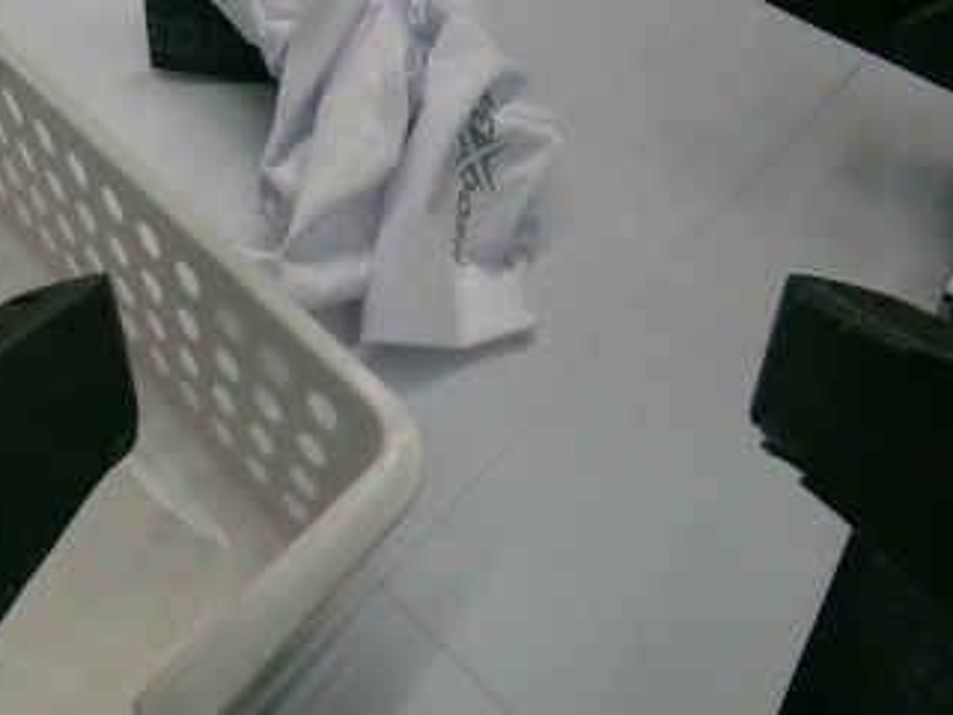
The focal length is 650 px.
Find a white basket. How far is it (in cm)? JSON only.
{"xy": [302, 430], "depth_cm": 14.5}
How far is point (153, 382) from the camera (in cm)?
20.1
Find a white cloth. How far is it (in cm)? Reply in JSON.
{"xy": [412, 147], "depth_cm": 22.2}
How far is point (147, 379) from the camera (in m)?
0.20
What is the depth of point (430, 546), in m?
0.20
